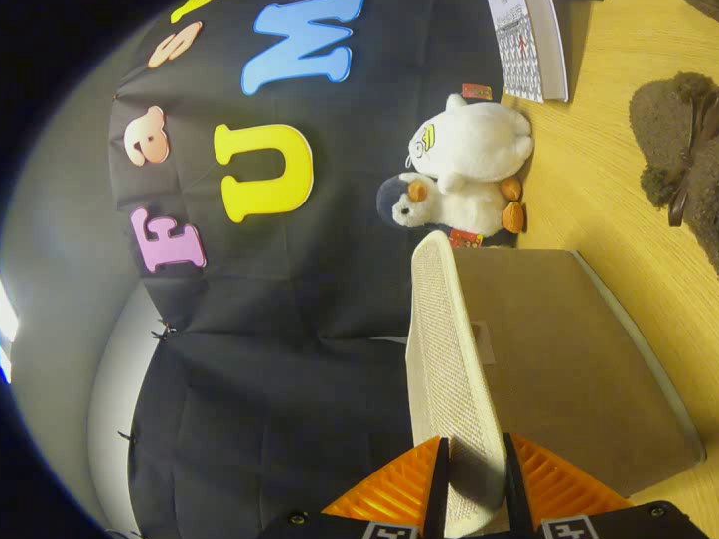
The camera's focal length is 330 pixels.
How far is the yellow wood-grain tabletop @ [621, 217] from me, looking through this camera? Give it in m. Close to 0.219 meters.
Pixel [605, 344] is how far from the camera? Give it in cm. Its depth is about 17.9 centimeters.
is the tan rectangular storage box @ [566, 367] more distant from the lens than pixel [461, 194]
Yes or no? No.
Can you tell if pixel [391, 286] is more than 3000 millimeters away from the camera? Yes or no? No.
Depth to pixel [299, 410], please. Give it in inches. 35.5 inches from the camera.
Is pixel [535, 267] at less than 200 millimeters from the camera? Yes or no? No.
